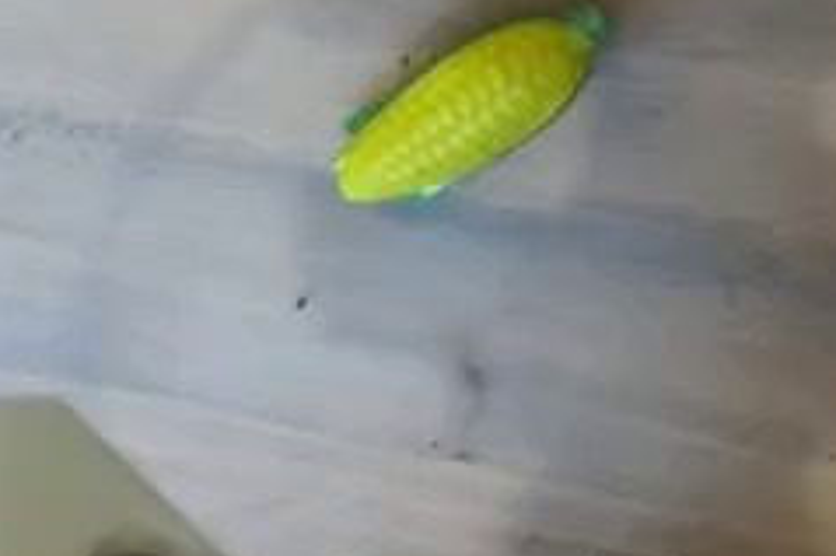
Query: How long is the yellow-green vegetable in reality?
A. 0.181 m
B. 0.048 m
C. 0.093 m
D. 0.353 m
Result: C
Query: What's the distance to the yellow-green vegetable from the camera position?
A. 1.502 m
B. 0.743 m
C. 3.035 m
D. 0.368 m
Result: D
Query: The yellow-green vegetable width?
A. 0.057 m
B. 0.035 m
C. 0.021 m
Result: B
